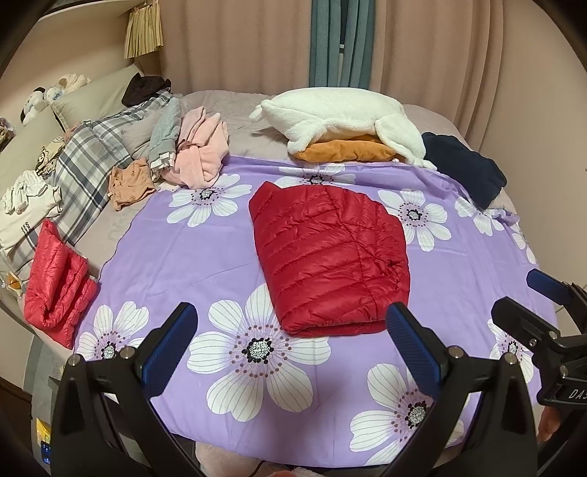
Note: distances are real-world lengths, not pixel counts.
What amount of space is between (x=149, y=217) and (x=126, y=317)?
31.3cm

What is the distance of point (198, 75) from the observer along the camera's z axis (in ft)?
3.54

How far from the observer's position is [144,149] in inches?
27.54

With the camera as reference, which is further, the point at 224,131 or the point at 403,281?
the point at 224,131

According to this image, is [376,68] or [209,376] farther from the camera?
[376,68]

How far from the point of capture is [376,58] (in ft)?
2.97

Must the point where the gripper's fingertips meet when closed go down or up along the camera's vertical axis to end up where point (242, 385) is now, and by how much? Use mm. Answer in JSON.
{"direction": "down", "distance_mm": 195}

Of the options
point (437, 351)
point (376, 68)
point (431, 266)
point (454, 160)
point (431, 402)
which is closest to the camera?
point (437, 351)

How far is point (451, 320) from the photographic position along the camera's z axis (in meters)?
0.36

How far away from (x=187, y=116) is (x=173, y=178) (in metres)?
0.23

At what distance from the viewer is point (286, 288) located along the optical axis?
0.33 m

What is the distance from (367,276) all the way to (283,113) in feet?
1.68

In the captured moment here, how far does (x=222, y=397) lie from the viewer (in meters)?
0.28

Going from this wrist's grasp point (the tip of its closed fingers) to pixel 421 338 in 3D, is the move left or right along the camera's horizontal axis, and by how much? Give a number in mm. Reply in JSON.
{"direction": "right", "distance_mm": 52}

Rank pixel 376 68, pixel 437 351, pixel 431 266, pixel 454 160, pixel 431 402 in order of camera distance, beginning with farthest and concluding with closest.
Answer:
pixel 376 68, pixel 454 160, pixel 431 266, pixel 431 402, pixel 437 351

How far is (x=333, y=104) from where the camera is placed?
58.1cm

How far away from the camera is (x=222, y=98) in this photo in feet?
3.49

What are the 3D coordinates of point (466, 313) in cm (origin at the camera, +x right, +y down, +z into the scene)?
(37.4, 15.8, 36.6)

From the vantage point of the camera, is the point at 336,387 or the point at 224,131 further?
the point at 224,131

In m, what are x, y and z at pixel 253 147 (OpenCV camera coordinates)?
(-0.133, -0.304, 0.693)

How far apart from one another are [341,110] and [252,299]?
1.854 ft

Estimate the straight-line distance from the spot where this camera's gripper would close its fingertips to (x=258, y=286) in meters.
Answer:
0.31

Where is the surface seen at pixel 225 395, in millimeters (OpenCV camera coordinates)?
(-108, 245, 284)

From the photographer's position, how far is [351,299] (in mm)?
299

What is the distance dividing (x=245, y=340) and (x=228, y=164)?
568mm

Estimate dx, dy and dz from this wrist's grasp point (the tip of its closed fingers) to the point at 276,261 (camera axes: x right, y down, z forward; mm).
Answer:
(-28, 0, 233)

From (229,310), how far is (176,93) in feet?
4.96
